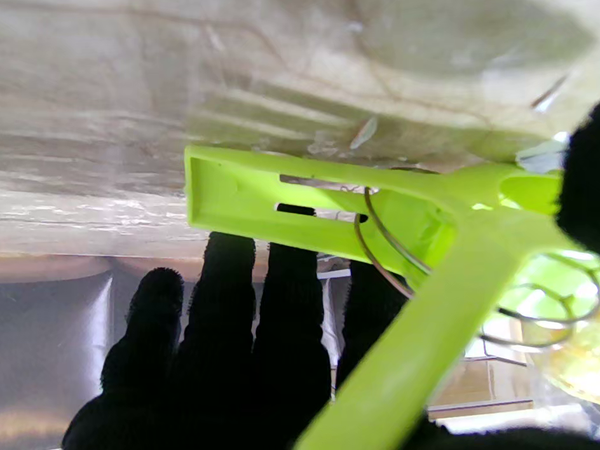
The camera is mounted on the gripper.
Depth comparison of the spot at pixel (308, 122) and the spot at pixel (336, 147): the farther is the spot at pixel (336, 147).
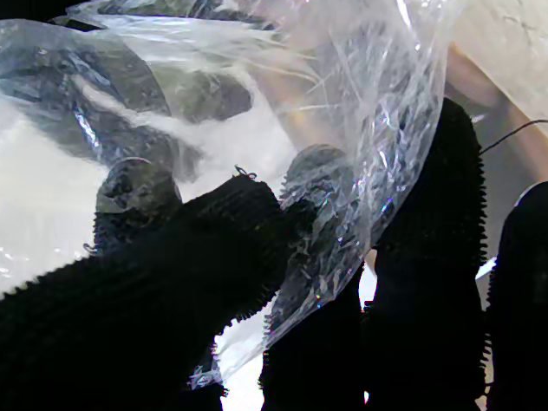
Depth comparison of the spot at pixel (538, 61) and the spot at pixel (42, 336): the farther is the spot at pixel (538, 61).
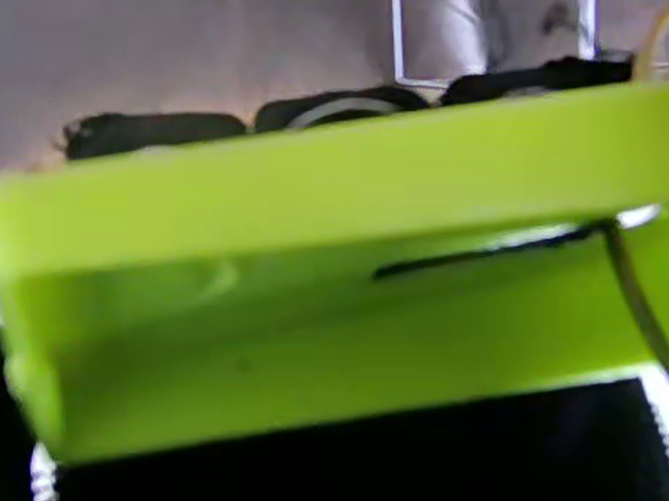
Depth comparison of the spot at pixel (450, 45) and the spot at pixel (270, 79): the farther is the spot at pixel (450, 45).
